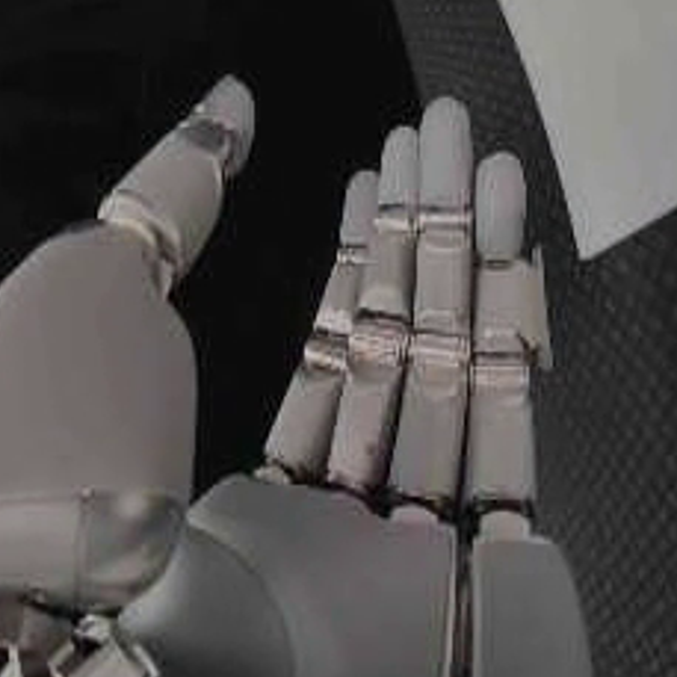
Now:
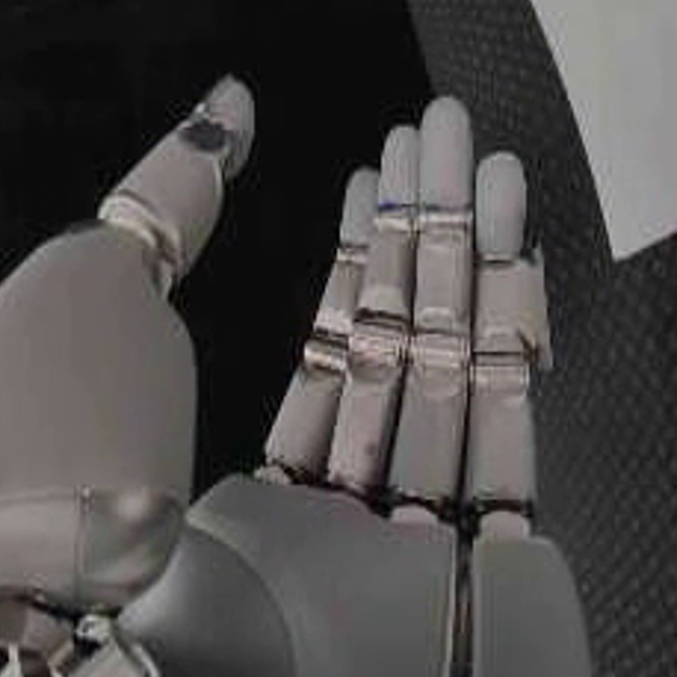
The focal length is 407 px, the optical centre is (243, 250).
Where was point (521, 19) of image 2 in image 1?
[501, 40]
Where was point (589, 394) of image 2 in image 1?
[562, 380]
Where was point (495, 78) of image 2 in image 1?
[477, 93]
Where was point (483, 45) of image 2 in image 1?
[467, 63]
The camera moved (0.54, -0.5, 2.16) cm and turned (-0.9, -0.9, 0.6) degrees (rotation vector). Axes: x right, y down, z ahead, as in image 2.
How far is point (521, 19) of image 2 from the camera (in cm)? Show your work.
Same point in image 1: (501, 40)
Lens distortion: too large to triangulate
Estimated depth ≈ 17.6 cm
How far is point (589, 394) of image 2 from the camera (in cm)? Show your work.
Same point in image 1: (562, 380)
Lens distortion: too large to triangulate
Estimated depth ≈ 15.1 cm
